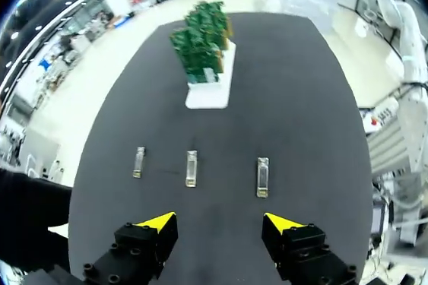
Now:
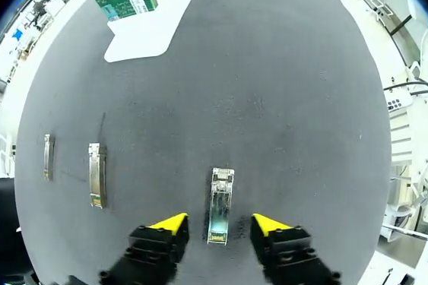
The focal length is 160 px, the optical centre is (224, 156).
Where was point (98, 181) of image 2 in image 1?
[194, 171]
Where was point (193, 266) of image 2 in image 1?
[249, 215]
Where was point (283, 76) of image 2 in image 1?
[287, 114]
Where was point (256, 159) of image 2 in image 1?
[277, 154]
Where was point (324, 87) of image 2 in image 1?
[310, 115]
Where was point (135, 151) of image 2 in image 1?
[217, 154]
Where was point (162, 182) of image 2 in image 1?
[233, 168]
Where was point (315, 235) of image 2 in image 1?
[317, 193]
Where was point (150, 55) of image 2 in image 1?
[218, 108]
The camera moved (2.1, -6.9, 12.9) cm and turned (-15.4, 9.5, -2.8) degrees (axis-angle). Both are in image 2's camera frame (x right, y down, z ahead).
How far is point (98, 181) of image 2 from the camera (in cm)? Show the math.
Same point in image 1: (194, 171)
Lens distortion: too large to triangulate
Depth ≈ 10.7 cm
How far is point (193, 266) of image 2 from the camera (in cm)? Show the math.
Same point in image 1: (249, 215)
Lens distortion: too large to triangulate
Depth ≈ 11.1 cm
